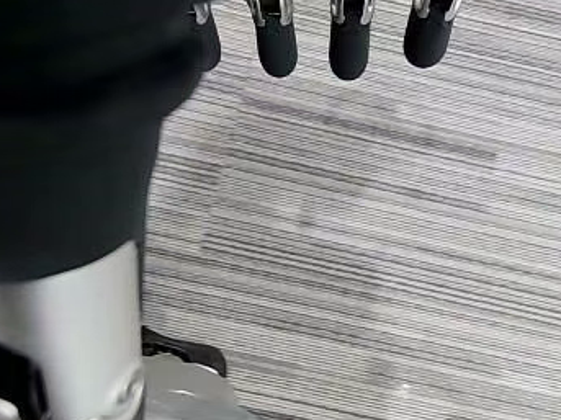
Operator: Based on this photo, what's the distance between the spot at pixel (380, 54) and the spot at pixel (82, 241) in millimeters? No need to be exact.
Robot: 620
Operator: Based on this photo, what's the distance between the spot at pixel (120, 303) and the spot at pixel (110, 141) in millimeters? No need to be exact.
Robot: 30
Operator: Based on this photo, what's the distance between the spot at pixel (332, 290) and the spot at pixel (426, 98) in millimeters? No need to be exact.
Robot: 263
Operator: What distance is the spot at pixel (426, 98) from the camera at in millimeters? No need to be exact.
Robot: 628
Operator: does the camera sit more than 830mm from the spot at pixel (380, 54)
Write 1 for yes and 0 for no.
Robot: 0
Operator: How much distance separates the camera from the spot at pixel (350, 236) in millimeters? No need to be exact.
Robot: 599
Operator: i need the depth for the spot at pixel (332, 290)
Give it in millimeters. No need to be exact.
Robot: 589
